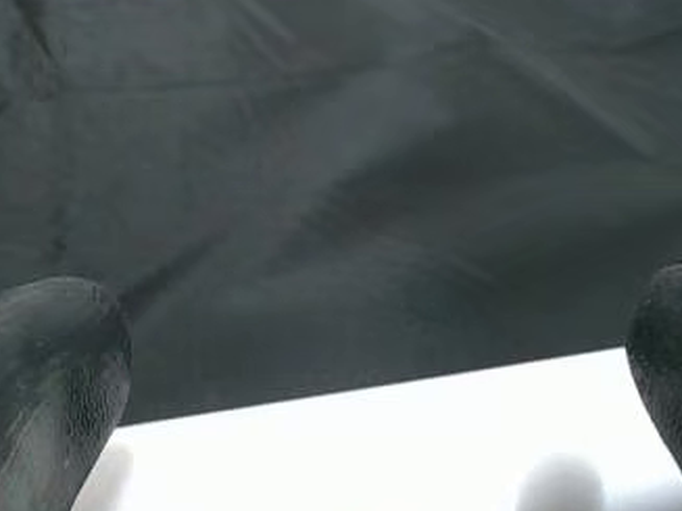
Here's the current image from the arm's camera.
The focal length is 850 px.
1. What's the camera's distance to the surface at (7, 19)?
15 inches
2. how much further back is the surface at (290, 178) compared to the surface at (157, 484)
6 inches
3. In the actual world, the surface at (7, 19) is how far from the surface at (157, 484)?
13 inches
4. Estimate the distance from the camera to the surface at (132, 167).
11 inches
